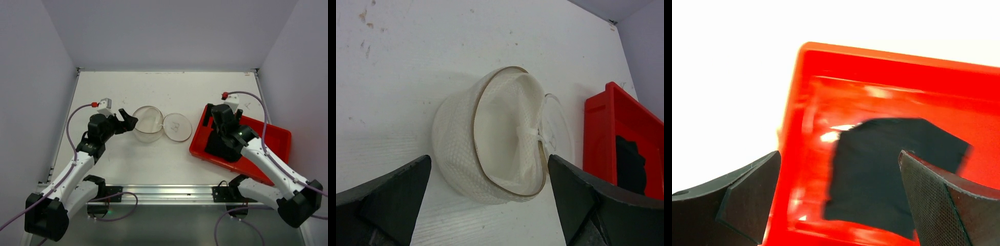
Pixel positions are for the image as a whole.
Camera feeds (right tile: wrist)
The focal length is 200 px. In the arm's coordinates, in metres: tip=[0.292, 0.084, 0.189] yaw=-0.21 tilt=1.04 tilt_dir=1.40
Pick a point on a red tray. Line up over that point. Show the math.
Red tray: pixel (810, 103)
Spot straight below the gripper: (846, 154)
Gap right in the picture ≈ -0.059 m
Gap up in the picture ≈ 0.084 m
Picture right, in the arm's axes = (cos(yaw), sin(yaw)) = (cos(-0.21), sin(-0.21)) = (0.978, -0.208)
Picture up, in the arm's axes = (-sin(yaw), cos(yaw)) = (0.208, 0.978)
Move = gap right * picture right + gap up * picture up = -0.059 * (0.978, -0.208) + 0.084 * (0.208, 0.978) = (-0.040, 0.094) m
Target = tip + move = (0.292, 0.084) + (-0.040, 0.094) = (0.252, 0.178) m
Length of the move = sqrt((-0.040)^2 + 0.094^2) = 0.102 m
Lined up before the move (within 0.02 m)? 0.102 >= 0.02, so no
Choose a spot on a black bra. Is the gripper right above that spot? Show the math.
Black bra: pixel (887, 174)
Spot straight below the gripper: (846, 154)
Gap right in the picture ≈ 0.063 m
Gap up in the picture ≈ -0.031 m
Picture right, in the arm's axes = (cos(yaw), sin(yaw)) = (cos(-0.21), sin(-0.21)) = (0.978, -0.208)
Picture up, in the arm's axes = (-sin(yaw), cos(yaw)) = (0.208, 0.978)
Move = gap right * picture right + gap up * picture up = 0.063 * (0.978, -0.208) + (-0.031) * (0.208, 0.978) = (0.055, -0.043) m
Target = tip + move = (0.292, 0.084) + (0.055, -0.043) = (0.347, 0.041) m
Length of the move = sqrt(0.055^2 + (-0.043)^2) = 0.070 m
Lined up (within 0.02 m)? 0.070 >= 0.02, so no
